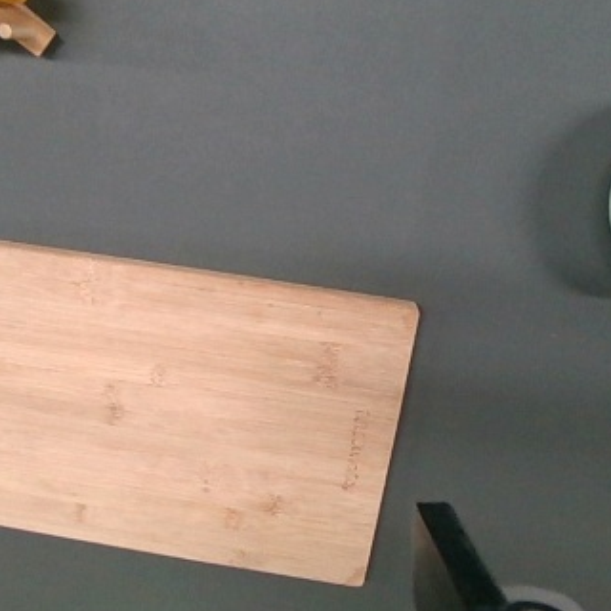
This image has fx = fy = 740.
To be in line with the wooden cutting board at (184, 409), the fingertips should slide 3.7 cm to the left.
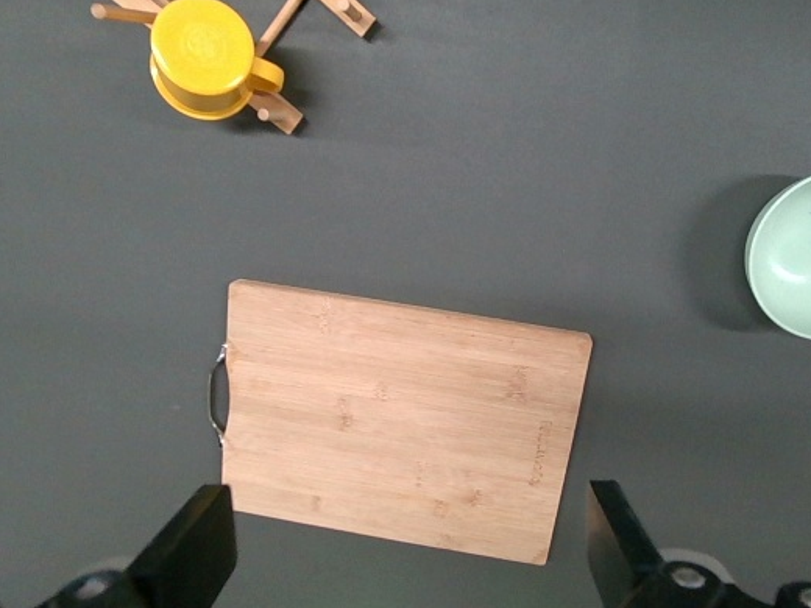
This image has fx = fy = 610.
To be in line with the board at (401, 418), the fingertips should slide 3.6 cm to the left.
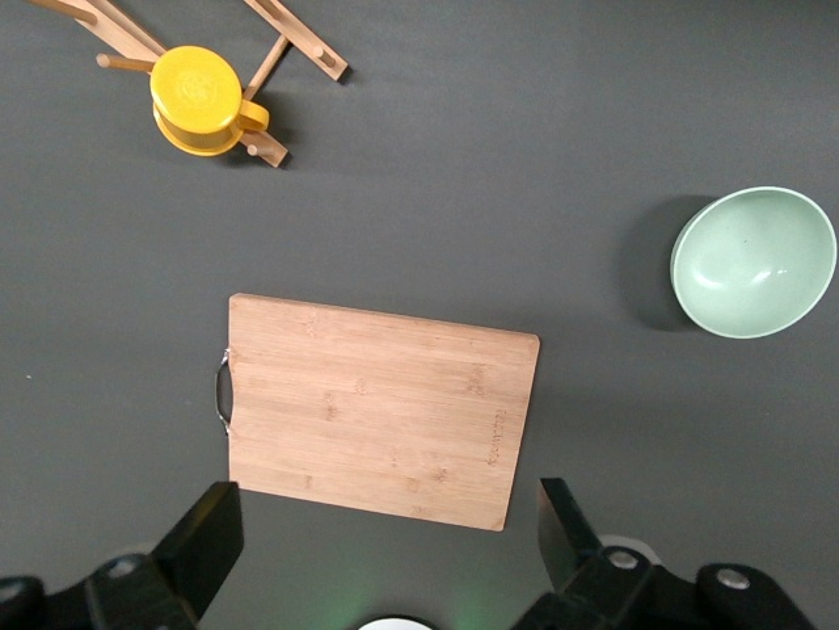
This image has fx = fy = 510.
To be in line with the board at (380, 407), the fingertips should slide 3.7 cm to the left.
